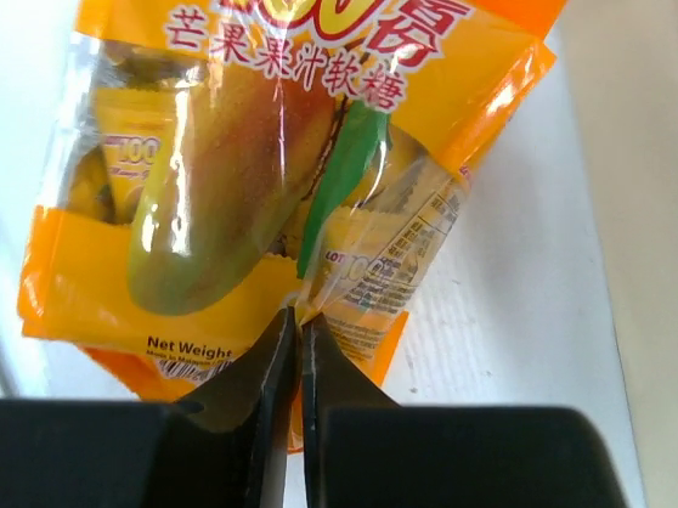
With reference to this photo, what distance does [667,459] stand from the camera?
20.4cm

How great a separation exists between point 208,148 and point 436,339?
0.131m

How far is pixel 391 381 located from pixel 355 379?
129 millimetres

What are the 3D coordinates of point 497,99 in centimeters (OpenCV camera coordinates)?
(4.1, -4.0, 12.6)

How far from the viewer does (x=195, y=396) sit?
80 mm

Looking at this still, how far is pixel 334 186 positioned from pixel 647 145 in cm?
11.9

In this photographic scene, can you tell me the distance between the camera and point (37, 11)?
191mm

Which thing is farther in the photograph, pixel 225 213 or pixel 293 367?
pixel 225 213

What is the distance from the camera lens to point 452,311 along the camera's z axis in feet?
0.692

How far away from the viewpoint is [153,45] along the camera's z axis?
12.9cm

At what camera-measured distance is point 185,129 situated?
132 mm

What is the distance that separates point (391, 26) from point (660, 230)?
0.125 m

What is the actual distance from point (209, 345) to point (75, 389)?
0.104 meters

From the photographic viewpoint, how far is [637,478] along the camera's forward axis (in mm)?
224

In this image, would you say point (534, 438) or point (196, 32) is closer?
point (534, 438)

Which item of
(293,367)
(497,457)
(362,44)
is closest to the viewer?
(497,457)

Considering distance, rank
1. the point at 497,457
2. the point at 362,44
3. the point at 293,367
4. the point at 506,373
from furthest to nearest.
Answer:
the point at 506,373
the point at 362,44
the point at 293,367
the point at 497,457

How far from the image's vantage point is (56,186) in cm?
13.5

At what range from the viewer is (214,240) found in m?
0.136

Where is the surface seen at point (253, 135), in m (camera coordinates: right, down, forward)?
(-0.024, -0.033, 0.133)

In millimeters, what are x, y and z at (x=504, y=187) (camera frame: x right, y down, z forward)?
(71, -28, 208)

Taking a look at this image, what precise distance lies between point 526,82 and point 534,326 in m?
0.123

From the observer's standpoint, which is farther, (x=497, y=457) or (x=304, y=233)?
(x=304, y=233)
